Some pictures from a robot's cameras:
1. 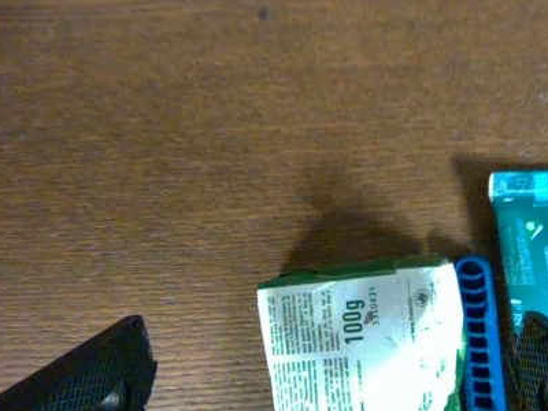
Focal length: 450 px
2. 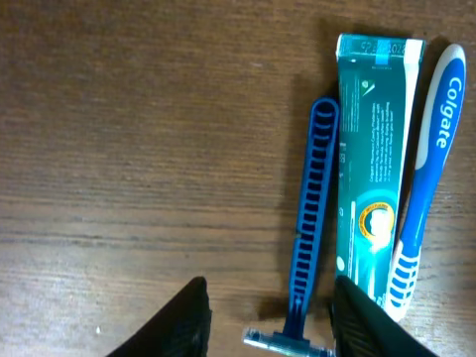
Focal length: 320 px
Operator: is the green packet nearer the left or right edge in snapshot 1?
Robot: right
